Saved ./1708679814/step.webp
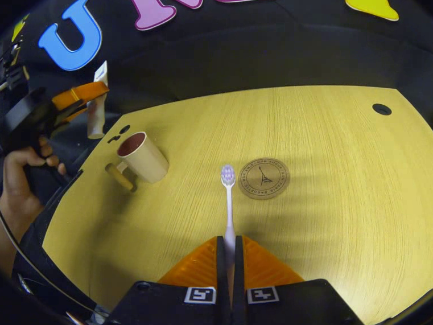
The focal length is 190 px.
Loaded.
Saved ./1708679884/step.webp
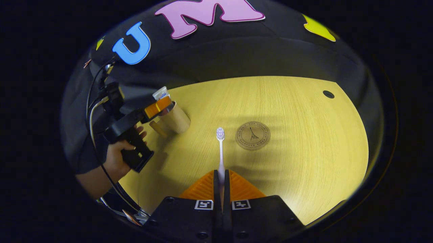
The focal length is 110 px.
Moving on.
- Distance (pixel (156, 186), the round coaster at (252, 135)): 357mm
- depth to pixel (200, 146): 317mm
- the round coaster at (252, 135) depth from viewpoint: 284mm
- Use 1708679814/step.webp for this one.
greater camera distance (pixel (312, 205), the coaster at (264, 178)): the coaster at (264, 178)
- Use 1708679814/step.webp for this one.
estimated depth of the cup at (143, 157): 354mm
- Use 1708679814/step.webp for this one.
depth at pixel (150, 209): 358mm
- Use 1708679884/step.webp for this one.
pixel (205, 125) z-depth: 371mm
